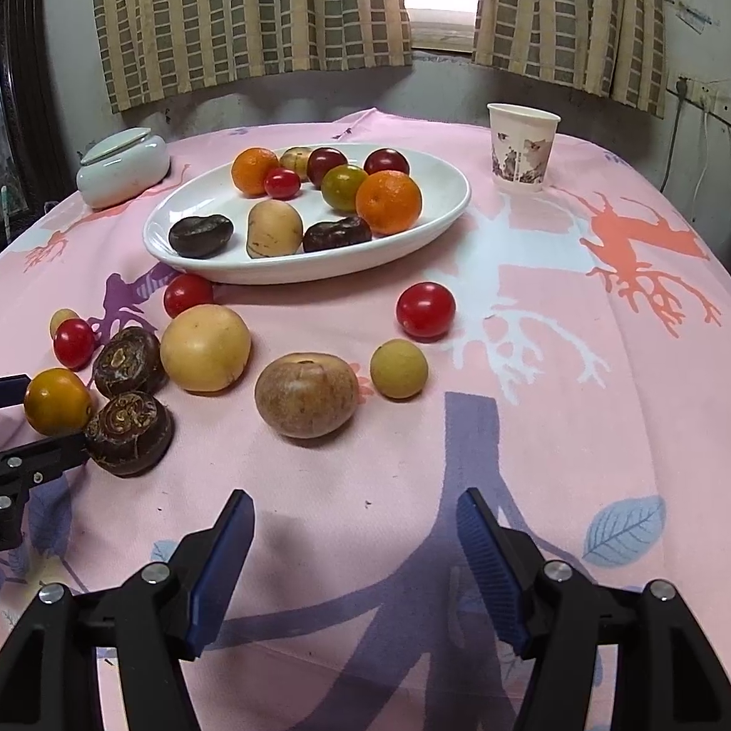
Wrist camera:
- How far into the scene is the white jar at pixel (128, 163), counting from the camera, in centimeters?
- 35.5 centimeters
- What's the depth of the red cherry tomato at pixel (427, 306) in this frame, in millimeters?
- 182 millimeters
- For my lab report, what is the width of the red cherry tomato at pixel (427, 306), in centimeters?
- 2.9 centimeters
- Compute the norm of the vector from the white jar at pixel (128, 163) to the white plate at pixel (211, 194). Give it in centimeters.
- 18.7 centimeters
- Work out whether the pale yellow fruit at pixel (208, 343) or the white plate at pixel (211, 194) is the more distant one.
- the white plate
